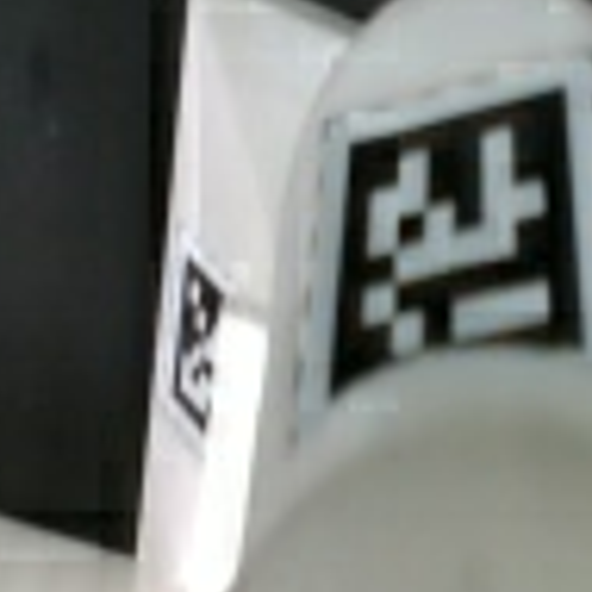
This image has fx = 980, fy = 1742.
- depth from camera for the spot at (296, 46)
(Unit: centimeters)
- ~20.1 cm
- depth from camera for the spot at (177, 140)
(Unit: centimeters)
- ~21.2 cm
- depth from camera for the spot at (52, 545)
(Unit: centimeters)
- ~23.8 cm
- depth from camera for the spot at (71, 445)
(Unit: centimeters)
- ~24.0 cm
